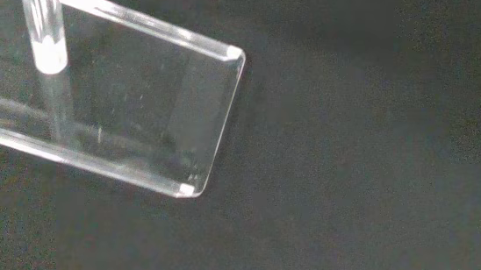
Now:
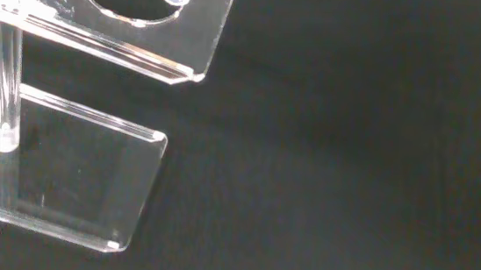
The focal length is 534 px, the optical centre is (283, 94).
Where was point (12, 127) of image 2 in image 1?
[56, 41]
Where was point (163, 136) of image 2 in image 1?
[240, 52]
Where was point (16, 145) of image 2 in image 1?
[64, 65]
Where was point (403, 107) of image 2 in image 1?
out of view
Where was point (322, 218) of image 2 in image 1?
[438, 155]
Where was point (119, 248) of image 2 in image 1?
[194, 193]
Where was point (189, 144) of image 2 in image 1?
[271, 63]
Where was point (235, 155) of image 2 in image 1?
[328, 77]
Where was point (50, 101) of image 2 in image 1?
[101, 9]
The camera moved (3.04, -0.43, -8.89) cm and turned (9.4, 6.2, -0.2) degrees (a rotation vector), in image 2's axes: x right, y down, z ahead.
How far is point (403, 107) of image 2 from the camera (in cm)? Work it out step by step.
Match in image 1: out of view, so can't triangulate
Estimated depth ≈ 54.5 cm
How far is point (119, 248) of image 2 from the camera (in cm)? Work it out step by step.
Match in image 1: (194, 193)
Lens distortion: small
Corrected for the turn = (194, 193) rotated by (-9.4, -6.2, 0.2) degrees = (127, 291)
Parallax in y = 291 - 248 = 43 px
Pixels from centre = 291 - 94 = 197 px
Depth = (focal length * move down - pixels from centre * move ahead) / parallax = (534 * (-0.43) - 197 * (-8.89)) / 43 = (-229.62 - (-1751.33)) / 43 = 1521.71 / 43 = 35.4 cm
